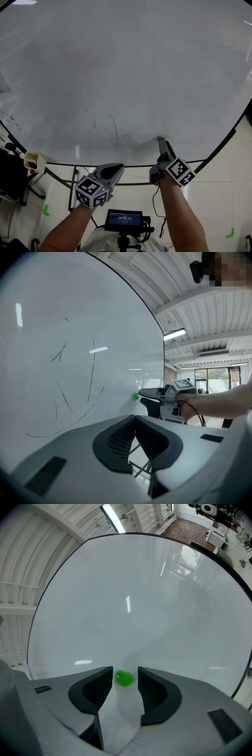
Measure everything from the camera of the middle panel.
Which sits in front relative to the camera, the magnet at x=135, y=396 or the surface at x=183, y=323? Pretty sure it's the magnet at x=135, y=396.
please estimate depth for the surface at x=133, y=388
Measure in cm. Somewhere near 30.5 centimetres.
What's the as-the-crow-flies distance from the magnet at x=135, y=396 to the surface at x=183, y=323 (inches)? That's roughly 100.2 inches.
